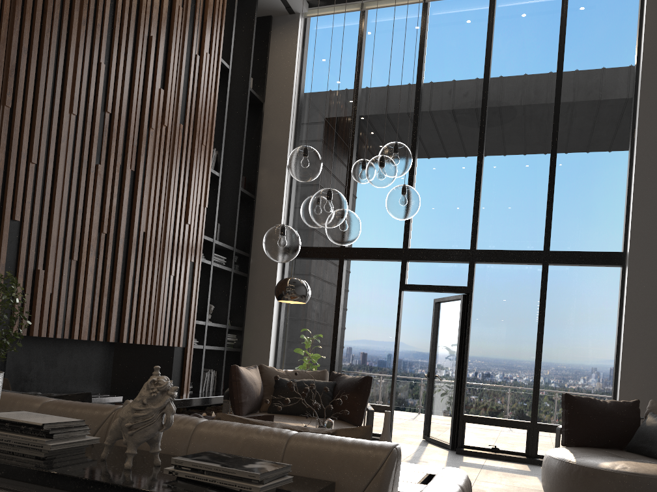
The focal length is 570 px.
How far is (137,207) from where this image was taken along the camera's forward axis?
18.0ft

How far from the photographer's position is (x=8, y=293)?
1805mm

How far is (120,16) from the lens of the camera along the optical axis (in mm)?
5436

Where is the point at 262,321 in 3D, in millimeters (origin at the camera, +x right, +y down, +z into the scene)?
(-902, 1025, 7752)

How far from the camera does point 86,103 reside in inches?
196

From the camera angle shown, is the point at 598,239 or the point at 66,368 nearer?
the point at 66,368

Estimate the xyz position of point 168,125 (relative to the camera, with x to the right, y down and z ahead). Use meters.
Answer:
(-1.61, -1.20, 6.02)

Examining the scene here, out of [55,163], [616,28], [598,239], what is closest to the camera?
[55,163]

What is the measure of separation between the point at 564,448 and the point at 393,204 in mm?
2873

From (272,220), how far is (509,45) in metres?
3.75

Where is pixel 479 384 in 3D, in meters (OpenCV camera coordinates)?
(1.87, 1.70, 6.88)

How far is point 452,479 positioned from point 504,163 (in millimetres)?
5884

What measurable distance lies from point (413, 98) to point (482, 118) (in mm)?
1002

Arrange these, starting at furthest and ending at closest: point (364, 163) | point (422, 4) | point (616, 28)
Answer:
1. point (422, 4)
2. point (616, 28)
3. point (364, 163)

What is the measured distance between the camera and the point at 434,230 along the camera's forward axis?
7.49 m

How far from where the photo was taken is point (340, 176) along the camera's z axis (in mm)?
8100

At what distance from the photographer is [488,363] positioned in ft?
22.7

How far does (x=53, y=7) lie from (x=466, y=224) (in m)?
4.93

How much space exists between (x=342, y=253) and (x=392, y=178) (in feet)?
14.3

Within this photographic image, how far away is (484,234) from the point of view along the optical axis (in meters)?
7.27

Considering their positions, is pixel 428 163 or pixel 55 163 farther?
pixel 428 163

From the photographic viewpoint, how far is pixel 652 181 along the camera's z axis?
256 inches

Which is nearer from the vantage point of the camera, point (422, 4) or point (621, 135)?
point (621, 135)
